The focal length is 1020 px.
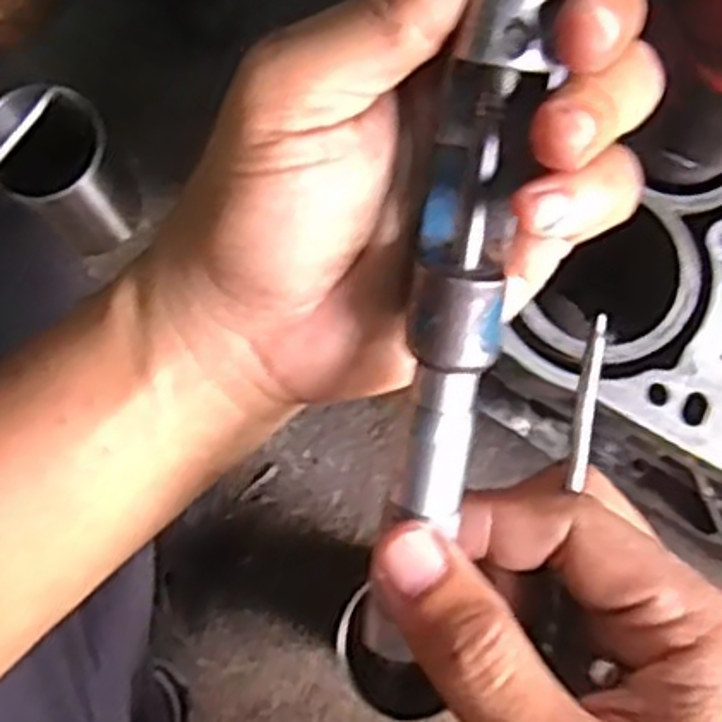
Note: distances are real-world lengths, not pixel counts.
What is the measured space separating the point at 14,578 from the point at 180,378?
0.217 ft

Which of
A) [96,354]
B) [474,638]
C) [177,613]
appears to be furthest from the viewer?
[177,613]

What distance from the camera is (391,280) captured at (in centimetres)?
24.5

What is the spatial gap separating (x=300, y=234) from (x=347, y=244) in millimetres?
14

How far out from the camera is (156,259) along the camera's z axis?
0.805 ft

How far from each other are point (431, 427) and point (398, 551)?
0.090ft

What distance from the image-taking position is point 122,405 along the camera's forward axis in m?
0.252

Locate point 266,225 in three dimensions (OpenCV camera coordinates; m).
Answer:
(-0.020, -0.030, 0.219)

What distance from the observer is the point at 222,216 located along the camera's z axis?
223 mm

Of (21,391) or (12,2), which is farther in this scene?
(12,2)

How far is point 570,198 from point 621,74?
1.27 inches

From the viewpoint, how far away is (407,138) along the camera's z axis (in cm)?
24.0

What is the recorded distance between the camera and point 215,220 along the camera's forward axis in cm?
22.4

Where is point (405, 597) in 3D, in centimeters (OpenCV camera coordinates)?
(1.0, 5.0, 23.0)

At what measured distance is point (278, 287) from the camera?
0.231m

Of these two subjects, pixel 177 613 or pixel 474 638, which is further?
pixel 177 613

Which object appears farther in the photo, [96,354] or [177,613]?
[177,613]

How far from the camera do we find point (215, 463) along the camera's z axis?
27.3 centimetres

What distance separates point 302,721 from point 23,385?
514mm

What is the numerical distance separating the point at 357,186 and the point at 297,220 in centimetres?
1.6

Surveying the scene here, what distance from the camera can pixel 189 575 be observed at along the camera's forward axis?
0.682 m

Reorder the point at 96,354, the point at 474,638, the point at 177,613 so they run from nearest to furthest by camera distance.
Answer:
the point at 474,638 → the point at 96,354 → the point at 177,613

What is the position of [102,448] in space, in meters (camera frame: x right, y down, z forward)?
(-0.063, 0.020, 0.253)
